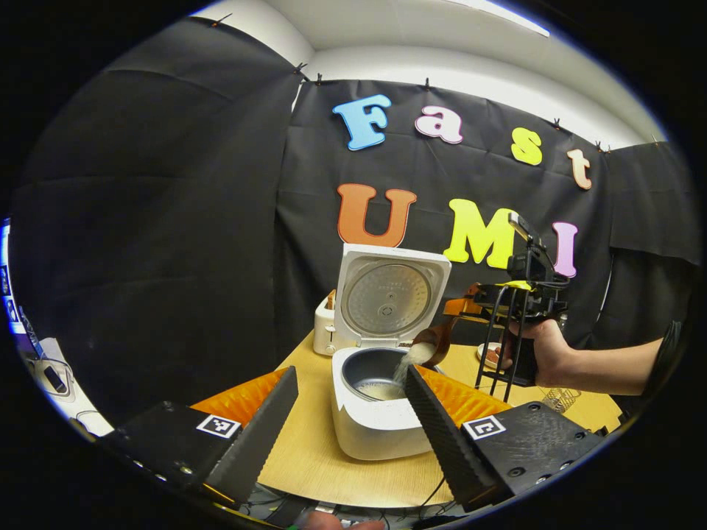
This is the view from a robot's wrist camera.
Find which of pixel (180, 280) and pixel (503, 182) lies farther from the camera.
pixel (503, 182)

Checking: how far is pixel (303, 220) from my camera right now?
883 millimetres

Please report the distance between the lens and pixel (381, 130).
827 millimetres

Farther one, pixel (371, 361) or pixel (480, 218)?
pixel (480, 218)

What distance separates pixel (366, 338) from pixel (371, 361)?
68 millimetres

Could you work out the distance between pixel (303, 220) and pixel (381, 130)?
541 millimetres

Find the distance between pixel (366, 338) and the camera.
499 millimetres

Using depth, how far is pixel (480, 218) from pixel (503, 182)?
222 millimetres

